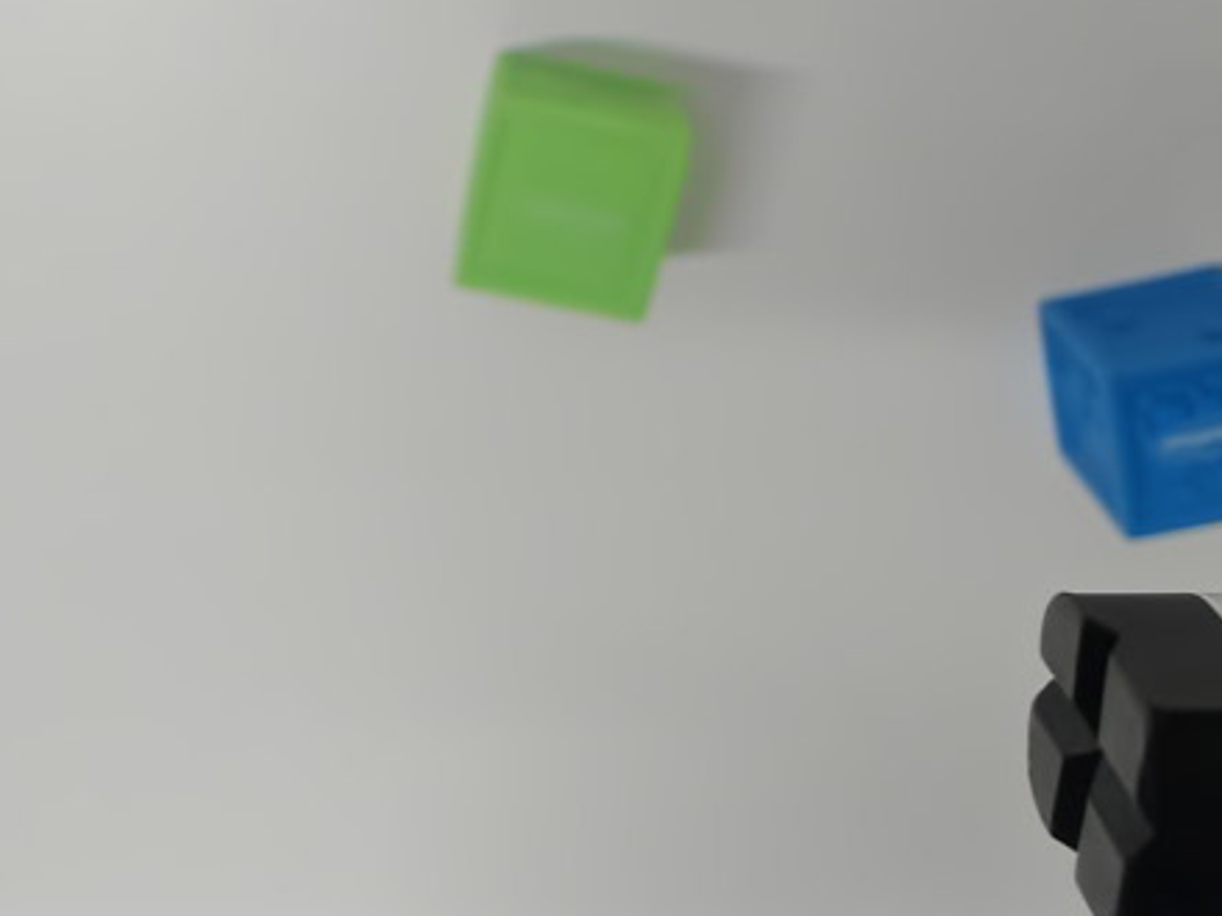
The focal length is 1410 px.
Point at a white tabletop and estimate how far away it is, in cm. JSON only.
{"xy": [98, 137], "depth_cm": 42.5}
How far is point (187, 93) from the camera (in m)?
0.419
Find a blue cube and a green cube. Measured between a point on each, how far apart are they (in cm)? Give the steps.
Blue cube: pixel (1178, 399), depth ≈ 38.3 cm
Green cube: pixel (572, 187), depth ≈ 37.1 cm
Difference in the image plane ≈ 17.4 cm
Depth difference = 38.3 - 37.1 = 1.2 cm
Total distance = √(difference in the image plane² + depth difference²) = √(17.4² + 1.2²) = 17.4 cm
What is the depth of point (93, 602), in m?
0.477
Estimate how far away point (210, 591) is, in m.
0.474
